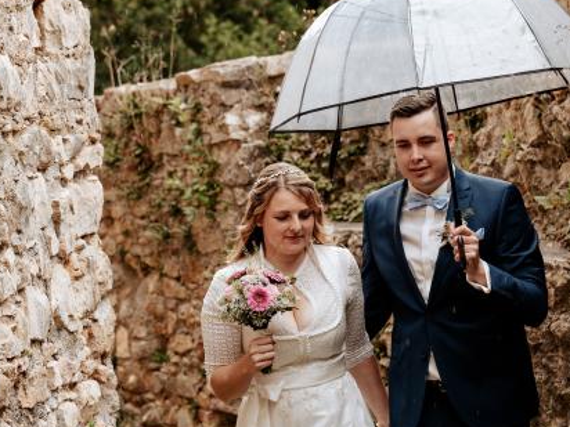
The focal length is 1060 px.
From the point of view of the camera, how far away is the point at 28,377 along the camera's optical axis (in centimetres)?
436

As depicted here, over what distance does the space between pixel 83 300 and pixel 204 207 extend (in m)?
3.14

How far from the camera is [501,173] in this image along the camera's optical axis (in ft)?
21.7

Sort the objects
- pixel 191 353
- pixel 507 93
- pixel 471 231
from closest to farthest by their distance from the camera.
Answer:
pixel 471 231, pixel 507 93, pixel 191 353

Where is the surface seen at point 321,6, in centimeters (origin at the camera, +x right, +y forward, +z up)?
(46, 1320, 258)

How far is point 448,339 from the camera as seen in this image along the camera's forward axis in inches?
150

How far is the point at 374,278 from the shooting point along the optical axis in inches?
164

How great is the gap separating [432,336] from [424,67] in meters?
1.00

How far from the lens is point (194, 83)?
27.3ft

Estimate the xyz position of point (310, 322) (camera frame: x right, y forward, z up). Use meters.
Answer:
(0.10, 4.17, -0.43)

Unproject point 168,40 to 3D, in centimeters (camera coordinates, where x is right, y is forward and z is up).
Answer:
(-145, 1324, 214)

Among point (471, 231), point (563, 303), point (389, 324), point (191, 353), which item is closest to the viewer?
point (471, 231)

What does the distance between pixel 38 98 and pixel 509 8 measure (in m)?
2.18

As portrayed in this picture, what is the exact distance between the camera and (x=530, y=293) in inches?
146

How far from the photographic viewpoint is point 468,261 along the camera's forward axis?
358 cm

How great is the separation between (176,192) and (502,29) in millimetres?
5154

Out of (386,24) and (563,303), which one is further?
(563,303)

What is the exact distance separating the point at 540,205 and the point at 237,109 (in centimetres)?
276

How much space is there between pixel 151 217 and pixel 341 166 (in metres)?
1.68

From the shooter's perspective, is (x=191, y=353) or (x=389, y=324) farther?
(x=191, y=353)

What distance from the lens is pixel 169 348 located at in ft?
27.7

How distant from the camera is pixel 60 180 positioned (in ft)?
16.3
